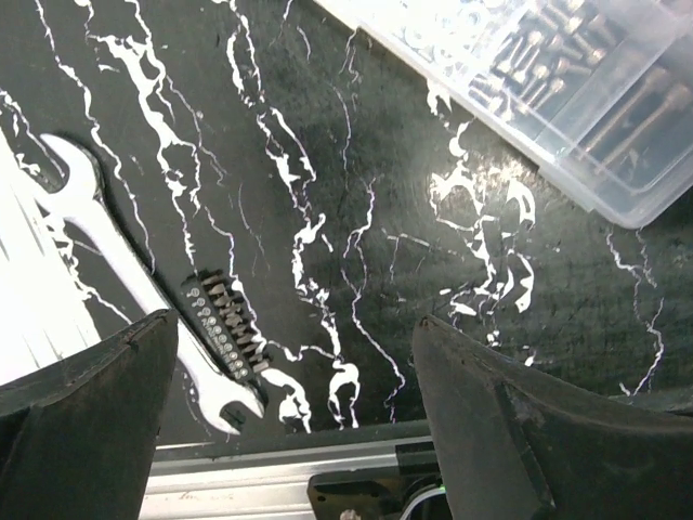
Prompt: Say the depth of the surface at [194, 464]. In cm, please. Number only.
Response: 34.8

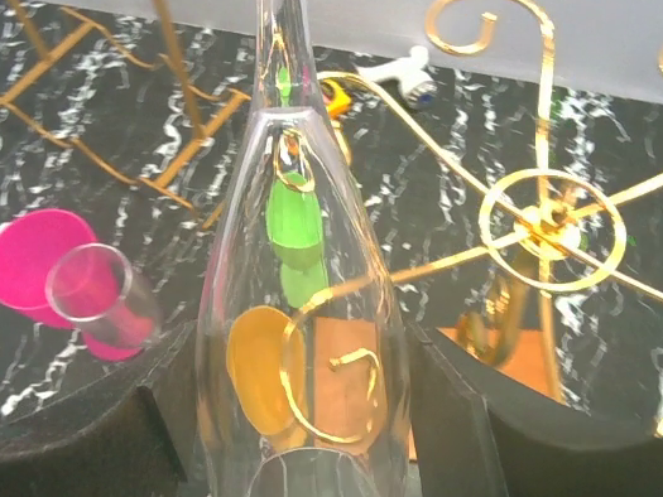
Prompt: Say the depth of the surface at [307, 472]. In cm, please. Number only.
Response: 11.8

